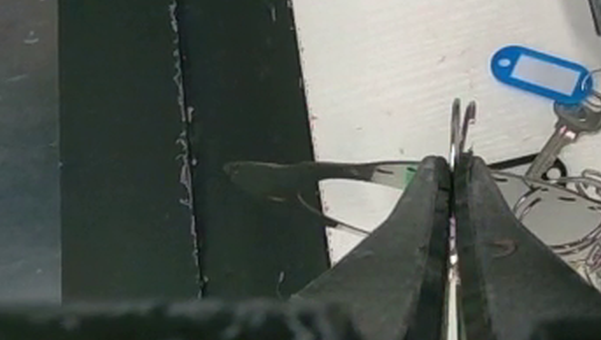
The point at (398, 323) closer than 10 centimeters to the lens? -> Yes
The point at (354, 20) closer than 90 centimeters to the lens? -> Yes
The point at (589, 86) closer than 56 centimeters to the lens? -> Yes
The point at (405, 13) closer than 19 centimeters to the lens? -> No
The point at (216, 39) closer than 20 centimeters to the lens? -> No
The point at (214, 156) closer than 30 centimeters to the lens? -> No
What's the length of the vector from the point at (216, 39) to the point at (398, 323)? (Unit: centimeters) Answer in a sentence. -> Between the point at (216, 39) and the point at (398, 323), the distance is 34.0 centimeters.
